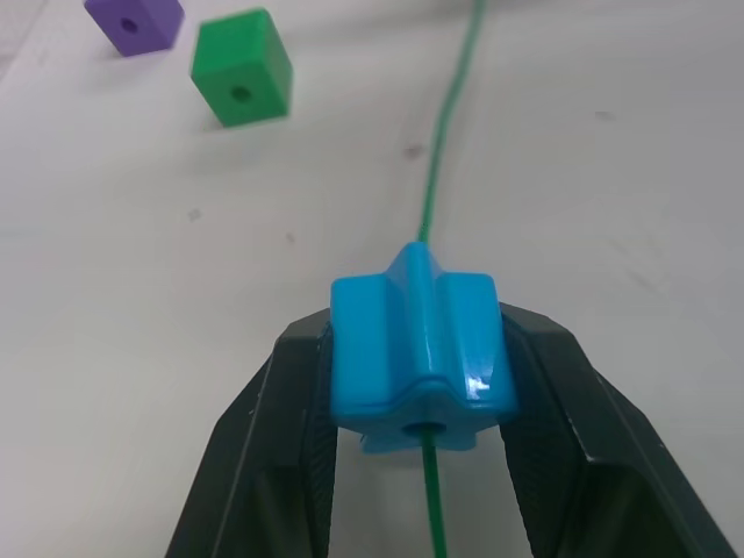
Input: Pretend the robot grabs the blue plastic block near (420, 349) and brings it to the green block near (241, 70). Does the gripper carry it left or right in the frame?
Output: Left
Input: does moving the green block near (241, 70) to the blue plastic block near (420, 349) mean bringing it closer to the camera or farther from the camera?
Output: Closer
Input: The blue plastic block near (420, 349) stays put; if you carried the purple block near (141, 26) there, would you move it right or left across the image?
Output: Right
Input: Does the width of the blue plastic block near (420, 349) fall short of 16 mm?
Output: No
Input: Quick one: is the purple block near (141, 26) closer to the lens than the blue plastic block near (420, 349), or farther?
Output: Farther
